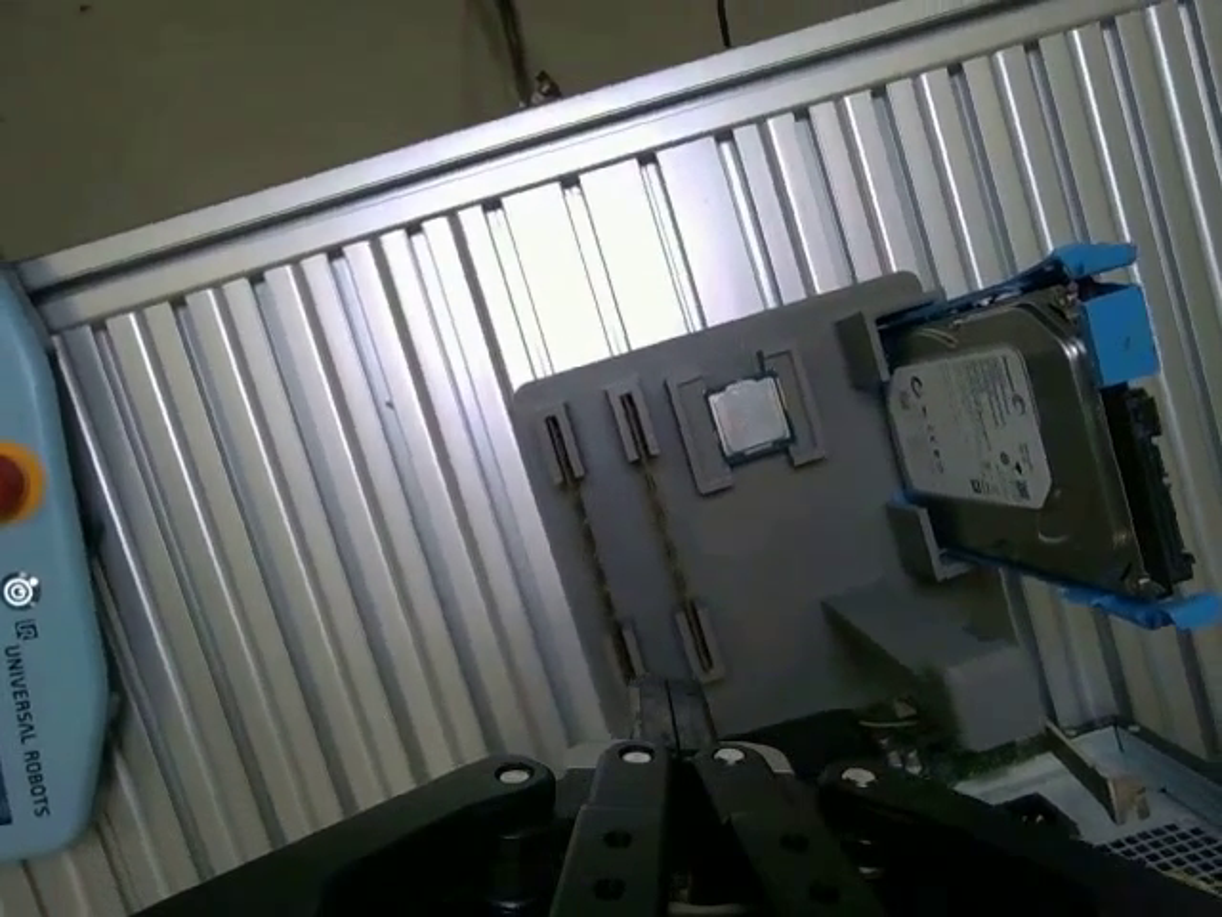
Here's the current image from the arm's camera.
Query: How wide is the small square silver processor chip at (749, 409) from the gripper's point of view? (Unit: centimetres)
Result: 3.2 cm.
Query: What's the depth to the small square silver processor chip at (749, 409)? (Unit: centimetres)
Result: 35.4 cm.
